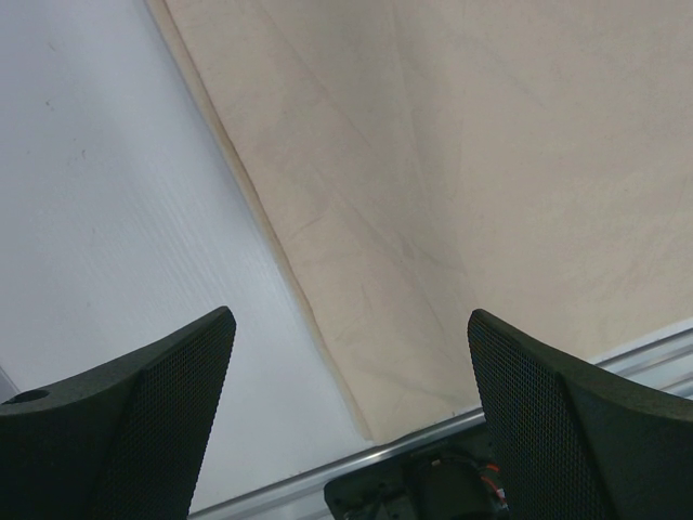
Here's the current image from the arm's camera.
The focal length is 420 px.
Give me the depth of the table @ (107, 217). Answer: 26.4 centimeters
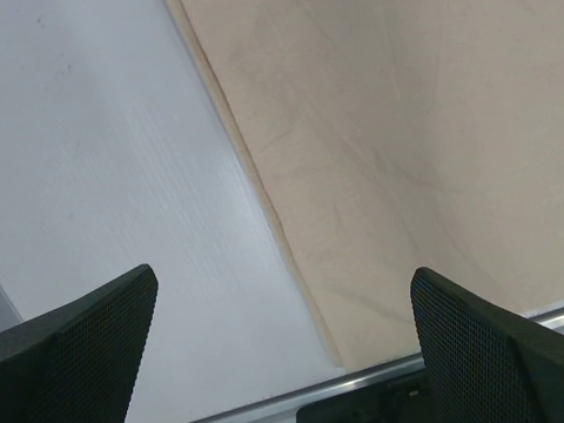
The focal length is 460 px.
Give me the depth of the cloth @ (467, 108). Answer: 29.8 centimeters
